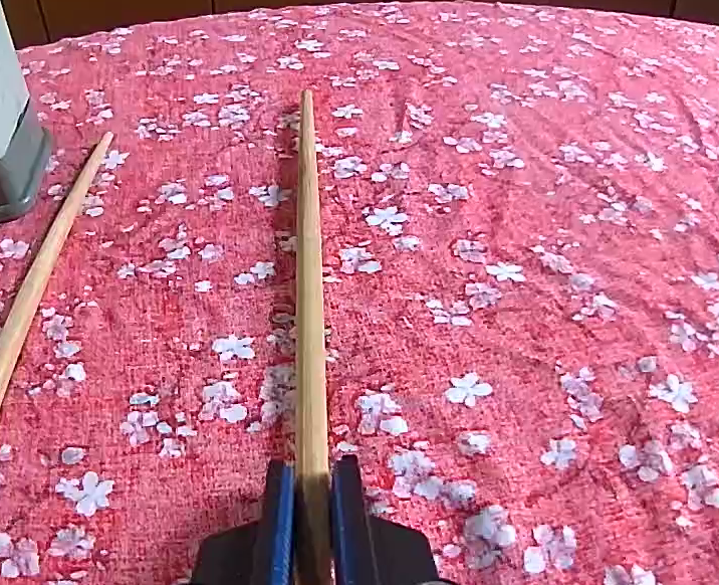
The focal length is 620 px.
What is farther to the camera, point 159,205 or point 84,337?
point 159,205

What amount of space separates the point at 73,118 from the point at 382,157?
0.13m

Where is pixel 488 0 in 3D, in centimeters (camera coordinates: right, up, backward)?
(31.3, 69.1, -133.6)

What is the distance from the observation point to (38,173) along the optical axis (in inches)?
8.22

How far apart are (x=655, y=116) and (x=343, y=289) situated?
174 mm

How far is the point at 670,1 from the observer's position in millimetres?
1376

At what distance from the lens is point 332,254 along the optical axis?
7.06 inches

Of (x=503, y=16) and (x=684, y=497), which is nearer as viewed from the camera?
(x=684, y=497)

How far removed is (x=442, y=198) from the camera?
0.20 m

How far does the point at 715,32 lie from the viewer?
13.11 inches

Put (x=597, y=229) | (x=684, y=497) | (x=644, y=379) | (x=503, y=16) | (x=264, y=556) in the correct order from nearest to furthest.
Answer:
(x=264, y=556) → (x=684, y=497) → (x=644, y=379) → (x=597, y=229) → (x=503, y=16)

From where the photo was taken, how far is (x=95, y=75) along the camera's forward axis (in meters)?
0.26

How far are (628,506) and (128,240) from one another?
15.9 centimetres

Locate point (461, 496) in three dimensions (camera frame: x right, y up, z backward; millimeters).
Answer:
(22, -43, -127)

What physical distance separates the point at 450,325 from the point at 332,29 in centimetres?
19.3

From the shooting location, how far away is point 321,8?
1.017ft

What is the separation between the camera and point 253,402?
5.68 inches

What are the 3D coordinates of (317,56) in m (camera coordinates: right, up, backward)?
(-0.018, 0.108, -0.269)

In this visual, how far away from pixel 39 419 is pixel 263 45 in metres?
0.21

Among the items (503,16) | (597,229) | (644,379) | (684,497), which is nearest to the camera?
(684,497)

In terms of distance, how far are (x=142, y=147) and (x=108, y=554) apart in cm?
15.5

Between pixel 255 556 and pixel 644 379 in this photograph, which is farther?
pixel 644 379

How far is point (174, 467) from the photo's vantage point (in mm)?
132
